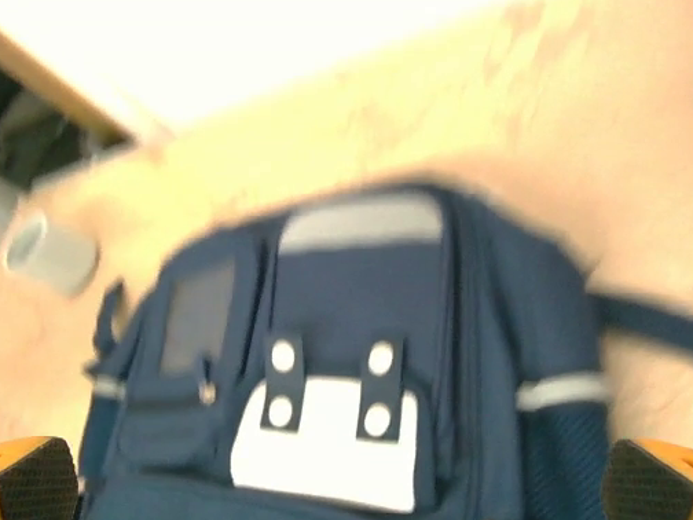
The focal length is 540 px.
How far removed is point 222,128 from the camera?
625 mm

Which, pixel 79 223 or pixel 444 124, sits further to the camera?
pixel 79 223

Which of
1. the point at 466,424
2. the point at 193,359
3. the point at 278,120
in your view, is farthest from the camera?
the point at 278,120

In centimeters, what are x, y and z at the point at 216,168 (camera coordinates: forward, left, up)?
(59.4, 14.4, 10.1)

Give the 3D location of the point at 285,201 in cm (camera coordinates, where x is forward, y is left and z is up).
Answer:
(51.0, 5.8, 5.5)

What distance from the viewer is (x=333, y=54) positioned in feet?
1.851

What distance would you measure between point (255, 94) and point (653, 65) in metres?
0.413

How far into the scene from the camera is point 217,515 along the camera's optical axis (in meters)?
0.301

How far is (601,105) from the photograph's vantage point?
0.384m

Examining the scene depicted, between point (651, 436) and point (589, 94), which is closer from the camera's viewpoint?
point (651, 436)

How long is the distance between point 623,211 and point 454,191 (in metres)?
0.108

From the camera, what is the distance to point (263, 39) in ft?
1.841

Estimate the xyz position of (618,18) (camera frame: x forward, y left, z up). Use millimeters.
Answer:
(410, -206, 183)

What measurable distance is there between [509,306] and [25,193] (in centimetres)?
86.2

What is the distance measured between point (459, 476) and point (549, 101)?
0.285 m

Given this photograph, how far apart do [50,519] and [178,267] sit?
360 millimetres

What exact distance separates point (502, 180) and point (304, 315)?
0.180 meters

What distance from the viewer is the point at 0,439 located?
0.577 m

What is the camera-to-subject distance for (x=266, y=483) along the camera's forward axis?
300 millimetres

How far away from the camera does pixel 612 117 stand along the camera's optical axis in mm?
375

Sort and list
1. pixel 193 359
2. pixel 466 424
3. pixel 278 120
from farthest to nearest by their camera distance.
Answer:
pixel 278 120, pixel 193 359, pixel 466 424

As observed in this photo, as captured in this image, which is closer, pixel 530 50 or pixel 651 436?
pixel 651 436

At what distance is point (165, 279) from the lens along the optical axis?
0.435m
